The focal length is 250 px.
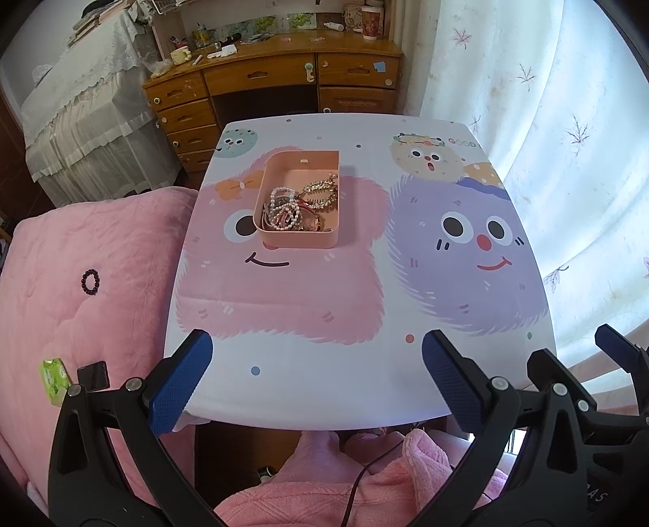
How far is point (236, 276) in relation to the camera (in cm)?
37.6

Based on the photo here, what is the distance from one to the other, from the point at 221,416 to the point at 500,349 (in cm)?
43.1

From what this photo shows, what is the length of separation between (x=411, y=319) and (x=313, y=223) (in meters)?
0.216

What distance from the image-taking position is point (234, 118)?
1.125 meters

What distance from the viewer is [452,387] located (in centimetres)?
7.8

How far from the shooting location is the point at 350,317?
339 millimetres

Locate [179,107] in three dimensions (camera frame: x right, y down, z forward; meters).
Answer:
(-0.700, -0.740, 0.945)

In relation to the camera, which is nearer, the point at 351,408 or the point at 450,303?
the point at 351,408

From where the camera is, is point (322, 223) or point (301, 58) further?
point (301, 58)

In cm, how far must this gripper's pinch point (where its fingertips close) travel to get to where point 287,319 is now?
22.3

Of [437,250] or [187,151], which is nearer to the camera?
[437,250]

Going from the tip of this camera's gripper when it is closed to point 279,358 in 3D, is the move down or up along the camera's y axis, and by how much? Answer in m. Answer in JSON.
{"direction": "down", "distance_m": 0.107}

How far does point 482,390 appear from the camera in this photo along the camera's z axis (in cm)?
6.2

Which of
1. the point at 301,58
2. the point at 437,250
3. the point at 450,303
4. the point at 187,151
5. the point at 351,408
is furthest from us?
the point at 187,151

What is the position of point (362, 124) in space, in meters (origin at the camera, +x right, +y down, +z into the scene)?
(0.109, -0.320, 0.548)

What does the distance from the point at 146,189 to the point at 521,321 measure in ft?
6.115

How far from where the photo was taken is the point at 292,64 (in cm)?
80.0

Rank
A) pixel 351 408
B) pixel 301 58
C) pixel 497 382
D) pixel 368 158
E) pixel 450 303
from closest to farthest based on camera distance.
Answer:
pixel 497 382, pixel 351 408, pixel 450 303, pixel 368 158, pixel 301 58

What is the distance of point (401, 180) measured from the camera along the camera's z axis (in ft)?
1.492

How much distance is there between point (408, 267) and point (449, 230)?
0.115 m

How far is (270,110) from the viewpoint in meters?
1.071

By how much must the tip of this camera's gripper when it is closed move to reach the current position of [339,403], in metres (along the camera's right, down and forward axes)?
(0.027, 0.160, 0.154)

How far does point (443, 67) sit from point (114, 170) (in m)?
1.774

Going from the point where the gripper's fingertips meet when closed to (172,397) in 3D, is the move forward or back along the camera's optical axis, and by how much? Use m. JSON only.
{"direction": "back", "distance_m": 0.061}

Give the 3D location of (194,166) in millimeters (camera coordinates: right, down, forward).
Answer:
(-759, -538, 1328)

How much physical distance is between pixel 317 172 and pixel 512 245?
414 millimetres

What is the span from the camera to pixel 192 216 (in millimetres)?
439
